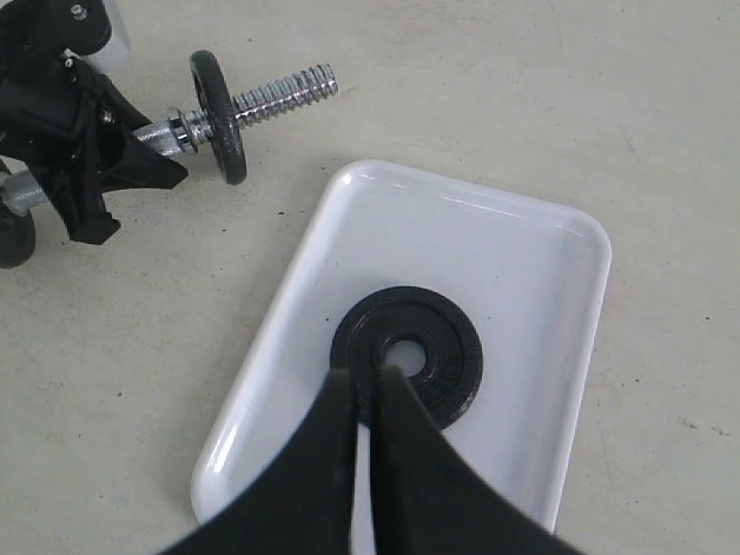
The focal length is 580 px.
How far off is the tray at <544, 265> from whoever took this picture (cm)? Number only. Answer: 38.8
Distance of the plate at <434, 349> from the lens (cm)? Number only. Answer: 35.9
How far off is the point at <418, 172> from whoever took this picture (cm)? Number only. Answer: 42.4
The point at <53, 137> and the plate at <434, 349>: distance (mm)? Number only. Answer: 247
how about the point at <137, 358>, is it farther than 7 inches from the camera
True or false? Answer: true
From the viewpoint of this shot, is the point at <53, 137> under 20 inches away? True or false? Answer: true
